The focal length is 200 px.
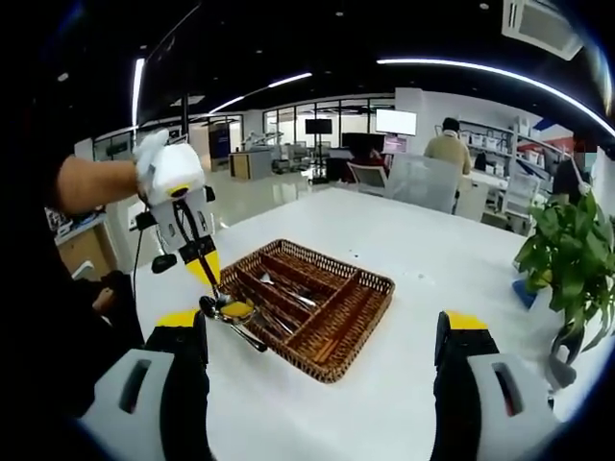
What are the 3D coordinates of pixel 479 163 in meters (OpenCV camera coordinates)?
(3.958, -1.490, 3.612)

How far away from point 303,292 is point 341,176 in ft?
14.309

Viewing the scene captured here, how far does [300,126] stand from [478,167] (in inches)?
213.30

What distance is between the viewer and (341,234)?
74.6 cm

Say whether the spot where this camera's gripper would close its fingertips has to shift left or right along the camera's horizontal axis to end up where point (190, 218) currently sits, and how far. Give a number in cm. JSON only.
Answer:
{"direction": "left", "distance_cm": 17.5}

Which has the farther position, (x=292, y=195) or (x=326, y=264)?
(x=292, y=195)

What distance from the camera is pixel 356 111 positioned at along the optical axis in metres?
5.373

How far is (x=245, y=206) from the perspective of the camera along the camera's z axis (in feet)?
11.147

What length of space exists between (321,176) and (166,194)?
4.972 meters

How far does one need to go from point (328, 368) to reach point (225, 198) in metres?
4.149

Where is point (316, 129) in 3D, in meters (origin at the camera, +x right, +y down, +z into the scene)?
(-0.028, -2.138, 4.184)

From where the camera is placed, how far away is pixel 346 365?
0.864 feet

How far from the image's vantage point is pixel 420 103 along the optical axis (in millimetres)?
4053

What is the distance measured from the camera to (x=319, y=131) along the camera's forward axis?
13.800 feet

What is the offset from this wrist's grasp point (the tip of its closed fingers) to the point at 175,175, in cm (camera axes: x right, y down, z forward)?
(-15.7, -10.6, 3.8)

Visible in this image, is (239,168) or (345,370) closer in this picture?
(345,370)

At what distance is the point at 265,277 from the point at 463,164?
2266 millimetres

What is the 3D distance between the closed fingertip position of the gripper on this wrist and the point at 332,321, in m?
0.281

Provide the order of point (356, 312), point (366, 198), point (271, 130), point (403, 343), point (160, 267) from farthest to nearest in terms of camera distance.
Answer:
point (271, 130), point (366, 198), point (160, 267), point (356, 312), point (403, 343)

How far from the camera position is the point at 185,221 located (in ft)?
0.752

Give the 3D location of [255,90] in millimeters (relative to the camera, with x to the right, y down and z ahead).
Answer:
(-1756, -3753, 4579)

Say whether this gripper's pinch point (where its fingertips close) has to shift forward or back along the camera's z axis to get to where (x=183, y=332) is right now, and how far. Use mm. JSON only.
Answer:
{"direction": "back", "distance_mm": 59}

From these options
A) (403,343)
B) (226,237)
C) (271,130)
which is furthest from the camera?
(271,130)

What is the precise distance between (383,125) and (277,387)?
10.671 feet

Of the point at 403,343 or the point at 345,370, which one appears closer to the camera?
the point at 345,370

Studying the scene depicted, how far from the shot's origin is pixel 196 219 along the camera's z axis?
9.01 inches

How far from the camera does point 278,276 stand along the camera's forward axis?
19.76 inches
